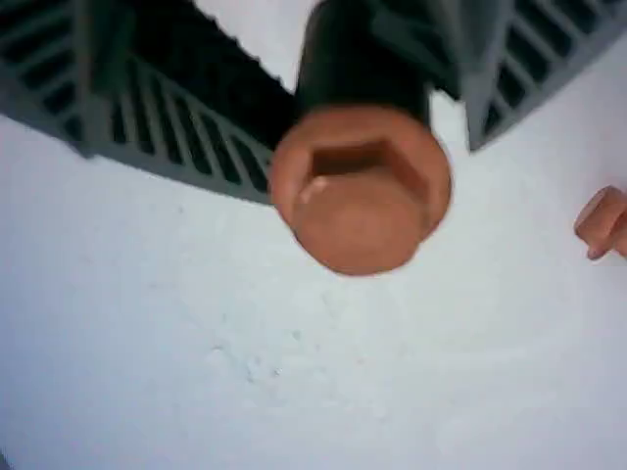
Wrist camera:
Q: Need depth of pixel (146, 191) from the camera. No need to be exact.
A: ~26 cm
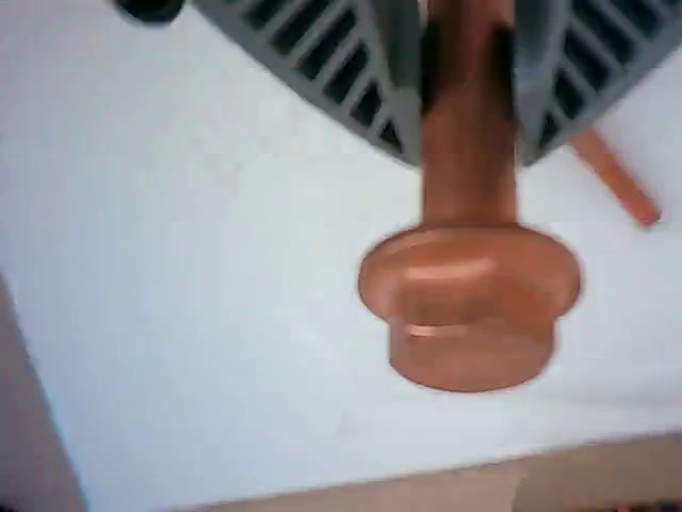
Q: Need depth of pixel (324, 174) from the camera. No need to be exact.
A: ~36 cm
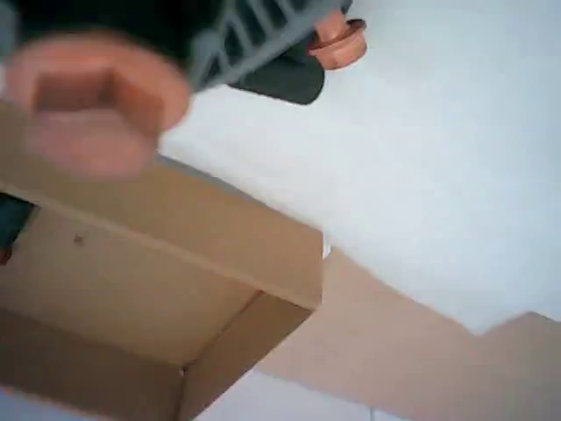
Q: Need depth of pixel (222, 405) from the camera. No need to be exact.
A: ~23 cm
